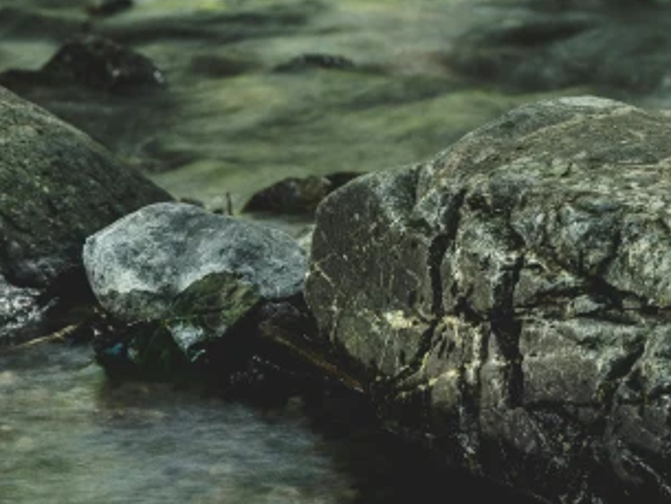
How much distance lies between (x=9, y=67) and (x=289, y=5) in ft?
5.26

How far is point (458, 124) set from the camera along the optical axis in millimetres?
5508

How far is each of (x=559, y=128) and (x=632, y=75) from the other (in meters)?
3.13

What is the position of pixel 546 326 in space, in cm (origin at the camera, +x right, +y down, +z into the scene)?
(38, 14, 294)

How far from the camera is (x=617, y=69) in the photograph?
6.48 m

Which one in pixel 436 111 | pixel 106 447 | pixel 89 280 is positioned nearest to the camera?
pixel 106 447

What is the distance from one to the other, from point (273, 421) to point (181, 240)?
59cm

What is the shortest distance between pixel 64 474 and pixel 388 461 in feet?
2.11

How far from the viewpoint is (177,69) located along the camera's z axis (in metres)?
6.33

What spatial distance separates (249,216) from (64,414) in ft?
4.05

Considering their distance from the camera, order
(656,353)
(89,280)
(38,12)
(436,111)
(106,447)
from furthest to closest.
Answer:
(38,12), (436,111), (89,280), (106,447), (656,353)

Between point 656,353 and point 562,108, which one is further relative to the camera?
point 562,108

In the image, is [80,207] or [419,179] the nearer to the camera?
[419,179]

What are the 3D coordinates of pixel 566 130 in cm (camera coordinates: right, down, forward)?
(49, -26, 337)

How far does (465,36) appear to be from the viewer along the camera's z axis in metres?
6.77

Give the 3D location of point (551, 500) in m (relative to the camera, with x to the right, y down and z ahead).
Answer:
(0.40, 0.46, 3.01)

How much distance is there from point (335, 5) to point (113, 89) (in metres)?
1.81

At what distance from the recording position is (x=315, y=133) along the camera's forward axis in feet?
18.1

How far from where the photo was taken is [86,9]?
7.23 metres

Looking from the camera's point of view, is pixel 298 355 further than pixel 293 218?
No

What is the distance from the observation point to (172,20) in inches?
277

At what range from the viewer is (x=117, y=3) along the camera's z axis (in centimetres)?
723

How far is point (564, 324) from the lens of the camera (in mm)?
2922
